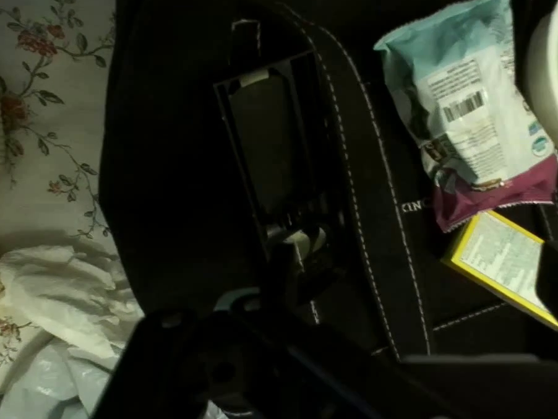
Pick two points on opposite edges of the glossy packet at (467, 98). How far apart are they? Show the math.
Physical size ≈ 13.2 cm
Edge pixels: (442, 9), (498, 206)
Apparent size = √((498 − 442)² + (206 − 9)²) = 205 px
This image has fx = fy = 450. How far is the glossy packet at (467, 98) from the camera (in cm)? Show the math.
Depth = focal length × physical size ÷ apparent size = 450 × 13.2 ÷ 205 = 29.0 cm
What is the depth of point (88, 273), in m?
0.314
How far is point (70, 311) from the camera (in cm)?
28.1
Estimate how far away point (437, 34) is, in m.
0.264
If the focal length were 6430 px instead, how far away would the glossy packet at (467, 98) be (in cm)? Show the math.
Depth = focal length × physical size ÷ apparent size = 6430 × 13.2 ÷ 205 = 414.0 cm
